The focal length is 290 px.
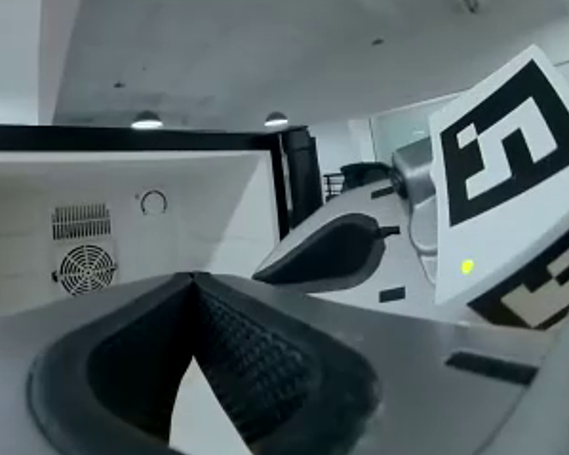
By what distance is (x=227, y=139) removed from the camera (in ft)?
0.974

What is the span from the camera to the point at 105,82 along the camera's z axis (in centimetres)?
351.1

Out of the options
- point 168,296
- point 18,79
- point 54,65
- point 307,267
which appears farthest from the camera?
point 18,79

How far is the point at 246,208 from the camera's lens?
0.375 metres

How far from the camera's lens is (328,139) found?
6598 millimetres

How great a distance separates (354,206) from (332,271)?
45 mm

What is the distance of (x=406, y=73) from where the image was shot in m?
5.239

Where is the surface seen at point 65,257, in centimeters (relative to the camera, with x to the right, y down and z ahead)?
(-29.2, 6.2, 33.1)

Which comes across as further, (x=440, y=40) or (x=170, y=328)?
(x=440, y=40)

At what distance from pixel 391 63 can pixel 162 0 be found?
13.814ft

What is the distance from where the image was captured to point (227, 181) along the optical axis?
1.266 ft

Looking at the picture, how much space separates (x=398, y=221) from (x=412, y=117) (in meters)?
6.983

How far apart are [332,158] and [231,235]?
6497mm

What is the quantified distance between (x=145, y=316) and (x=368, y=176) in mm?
1251

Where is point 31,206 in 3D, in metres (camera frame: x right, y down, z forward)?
(-0.332, -0.006, 0.291)

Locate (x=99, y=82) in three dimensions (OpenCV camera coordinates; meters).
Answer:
(-2.848, -2.205, 3.462)

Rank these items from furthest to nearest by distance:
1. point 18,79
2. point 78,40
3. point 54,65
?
point 18,79, point 78,40, point 54,65

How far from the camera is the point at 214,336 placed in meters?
0.104

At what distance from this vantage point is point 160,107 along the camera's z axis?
450.0cm

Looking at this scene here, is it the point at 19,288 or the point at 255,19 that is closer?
the point at 19,288

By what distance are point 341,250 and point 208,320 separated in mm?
112

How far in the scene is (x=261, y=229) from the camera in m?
0.368

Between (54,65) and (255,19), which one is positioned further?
(255,19)
